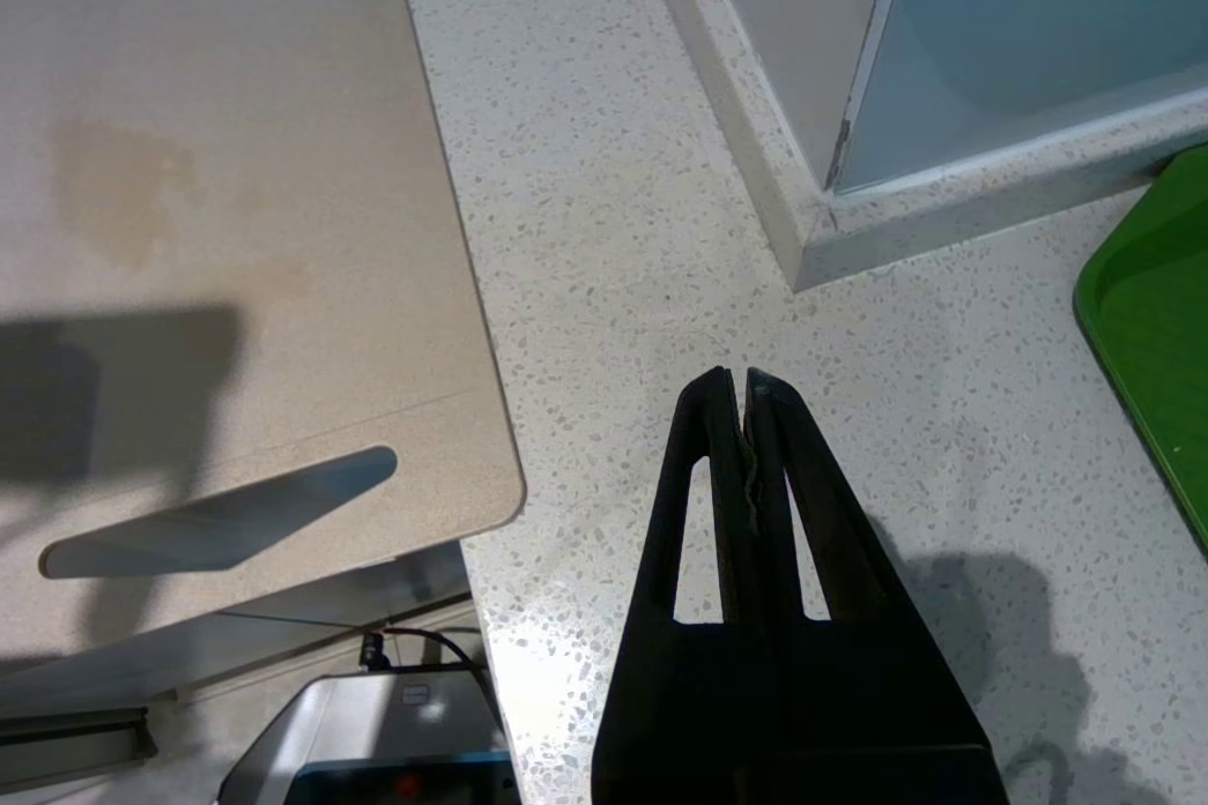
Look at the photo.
Please estimate the real-world length of the slot handle, taking its longest visible dimension. Use inches. Round it. Answer in a sentence. That's around 5 inches.
Does a 3 inches opening suffice to grasp the slot handle across its width? (yes/no) Yes.
From the camera, how far is the slot handle? Use inches. Round it. Answer in a sentence. I'd estimate 13 inches.
